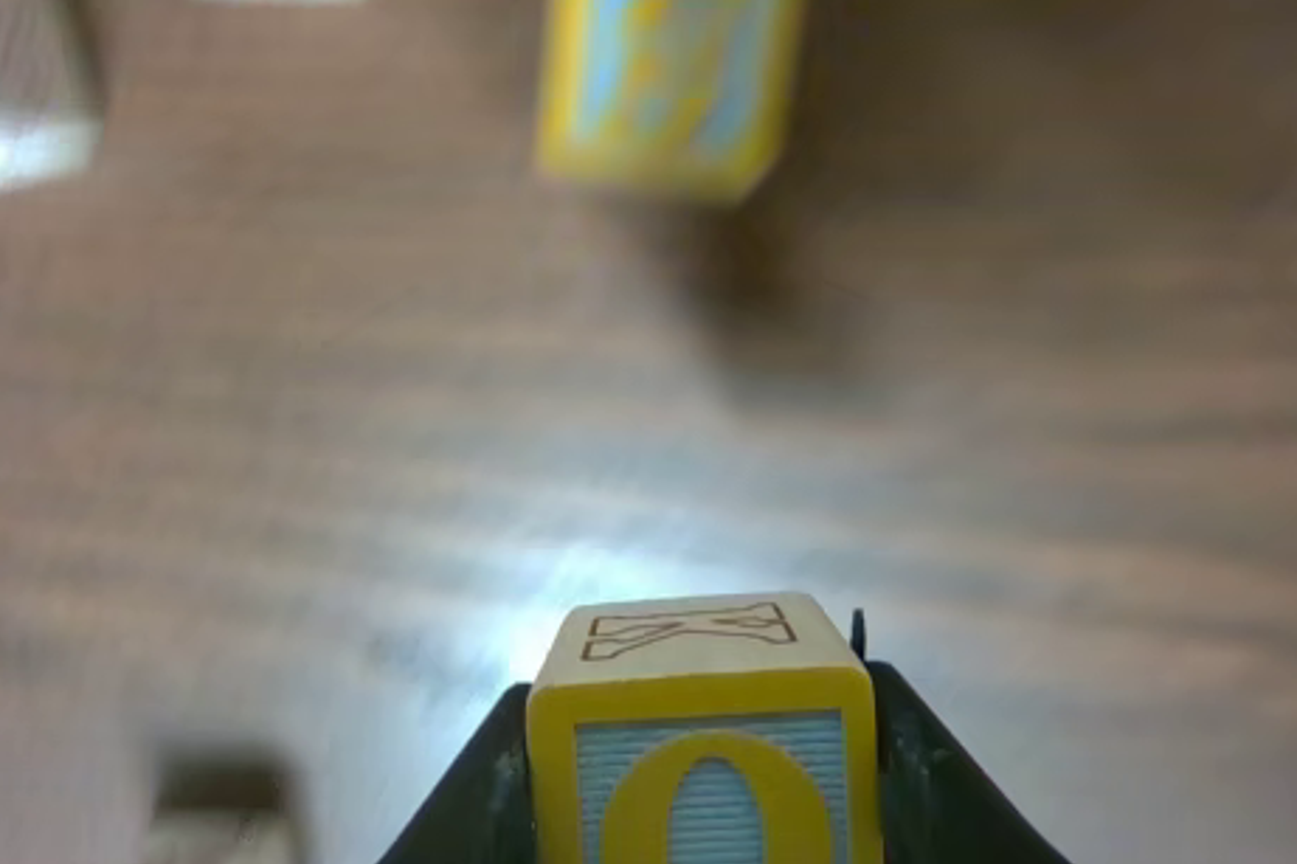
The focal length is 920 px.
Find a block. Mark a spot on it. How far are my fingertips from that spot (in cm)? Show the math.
Where the fingertips would meet: pixel (678, 756), depth ≈ 9.5 cm
Block: pixel (704, 704), depth ≈ 7.6 cm
Forward = object depth − fingertip depth = 7.6 − 9.5 = -1.9 cm
Right of the fingertips ≈ 0.2 cm
Down from the fingertips ≈ -1.1 cm
Distance = √(forward² + right² + down²) = √((-1.9)² + 0.2² + (-1.1)²) = 2.2 cm
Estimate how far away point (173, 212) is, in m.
0.161
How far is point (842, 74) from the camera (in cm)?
14.9
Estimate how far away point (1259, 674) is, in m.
0.165
